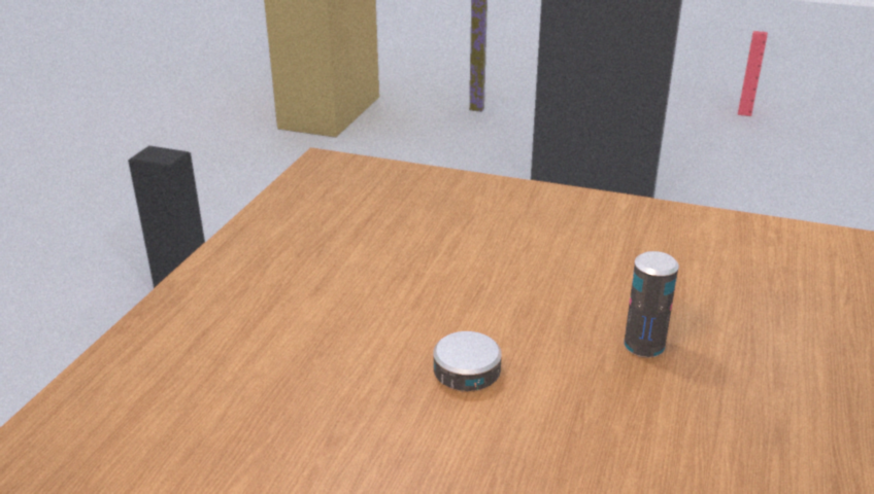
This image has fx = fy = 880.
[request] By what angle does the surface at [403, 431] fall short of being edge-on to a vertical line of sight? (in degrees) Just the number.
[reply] 90
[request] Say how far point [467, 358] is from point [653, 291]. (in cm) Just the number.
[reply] 24
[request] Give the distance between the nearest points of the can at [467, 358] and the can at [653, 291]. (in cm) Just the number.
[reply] 17
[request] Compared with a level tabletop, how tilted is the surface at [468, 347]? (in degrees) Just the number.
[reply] 0
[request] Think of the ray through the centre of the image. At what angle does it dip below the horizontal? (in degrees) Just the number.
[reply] 31
